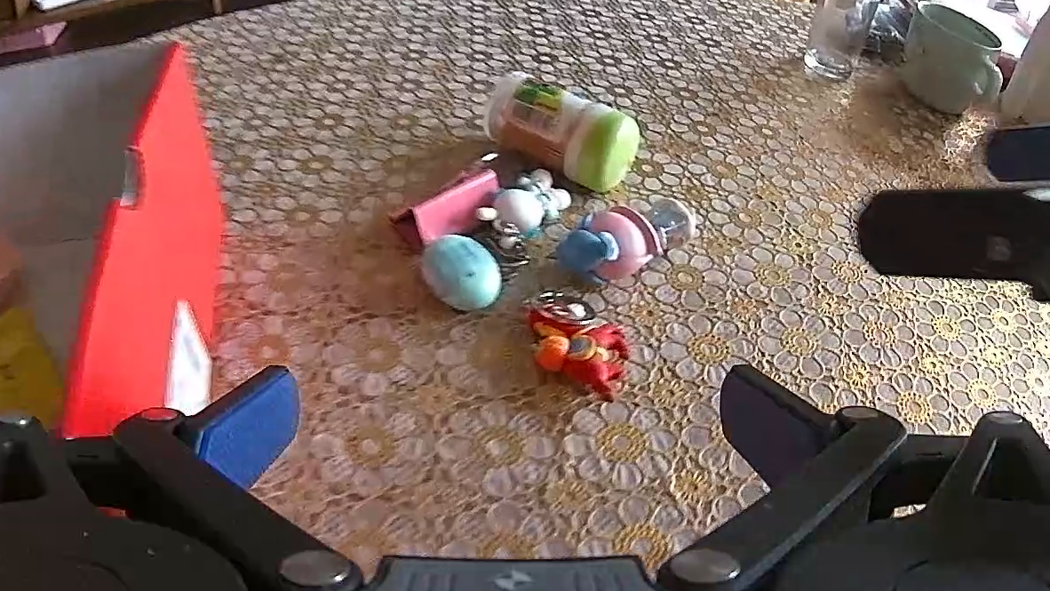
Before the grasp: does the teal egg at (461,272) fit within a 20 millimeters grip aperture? no
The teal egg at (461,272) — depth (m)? about 0.286 meters
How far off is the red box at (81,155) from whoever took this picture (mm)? about 277 millimeters
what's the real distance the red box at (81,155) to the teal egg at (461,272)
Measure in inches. about 7.8 inches
